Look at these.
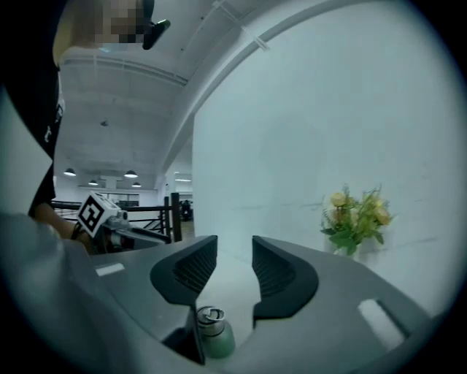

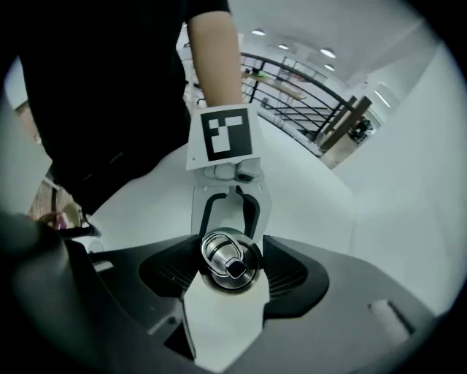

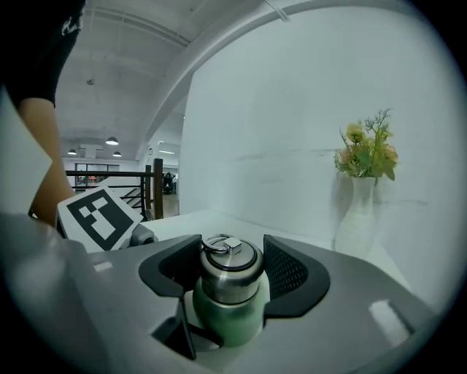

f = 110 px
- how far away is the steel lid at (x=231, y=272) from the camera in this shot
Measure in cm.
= 6.3
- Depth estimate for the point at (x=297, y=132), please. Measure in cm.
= 33.6
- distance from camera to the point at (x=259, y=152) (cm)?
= 43.2
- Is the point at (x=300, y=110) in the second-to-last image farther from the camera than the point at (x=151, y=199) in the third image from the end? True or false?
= false
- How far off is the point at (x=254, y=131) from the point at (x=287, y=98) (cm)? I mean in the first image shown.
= 21.0
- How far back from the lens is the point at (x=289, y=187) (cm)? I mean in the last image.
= 36.1
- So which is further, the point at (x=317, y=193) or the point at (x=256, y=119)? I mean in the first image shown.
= point at (x=256, y=119)
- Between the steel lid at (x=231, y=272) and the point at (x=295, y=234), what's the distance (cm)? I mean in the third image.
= 37.4
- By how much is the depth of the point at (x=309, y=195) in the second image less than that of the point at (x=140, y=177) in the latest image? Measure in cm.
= 130.0
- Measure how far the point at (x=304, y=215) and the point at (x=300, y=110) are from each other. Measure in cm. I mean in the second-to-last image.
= 239.4
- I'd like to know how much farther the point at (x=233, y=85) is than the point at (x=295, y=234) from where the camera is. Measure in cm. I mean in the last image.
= 17.8
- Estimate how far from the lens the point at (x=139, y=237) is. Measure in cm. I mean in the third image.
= 7.9
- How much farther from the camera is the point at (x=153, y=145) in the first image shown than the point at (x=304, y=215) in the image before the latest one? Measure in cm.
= 325.3
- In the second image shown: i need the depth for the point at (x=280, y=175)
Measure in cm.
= 29.6
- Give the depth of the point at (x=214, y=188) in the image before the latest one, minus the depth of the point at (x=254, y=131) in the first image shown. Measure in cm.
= -36.5
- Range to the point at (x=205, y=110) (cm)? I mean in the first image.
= 95.9
